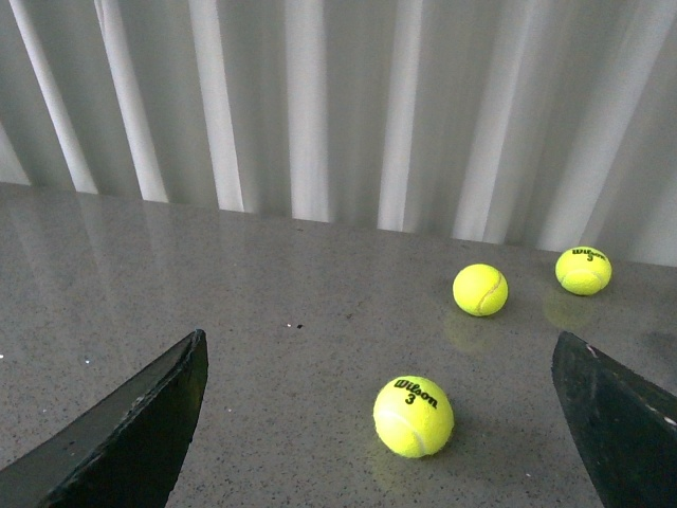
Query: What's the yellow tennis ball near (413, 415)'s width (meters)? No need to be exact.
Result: 0.07 m
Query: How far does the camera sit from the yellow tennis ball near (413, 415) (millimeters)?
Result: 343 mm
